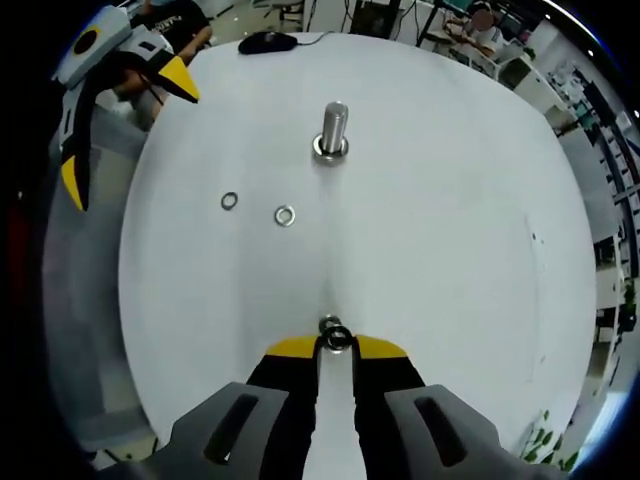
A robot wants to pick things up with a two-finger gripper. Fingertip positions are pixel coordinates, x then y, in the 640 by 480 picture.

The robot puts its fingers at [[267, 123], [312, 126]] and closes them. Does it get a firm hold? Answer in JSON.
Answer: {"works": false, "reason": "misses"}

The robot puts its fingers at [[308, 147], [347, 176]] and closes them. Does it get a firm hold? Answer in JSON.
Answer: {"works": false, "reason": "misses"}

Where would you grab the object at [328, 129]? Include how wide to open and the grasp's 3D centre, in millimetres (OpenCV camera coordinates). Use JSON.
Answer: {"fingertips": [[310, 132], [355, 135]], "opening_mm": 40, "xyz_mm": [4, -98, 169]}

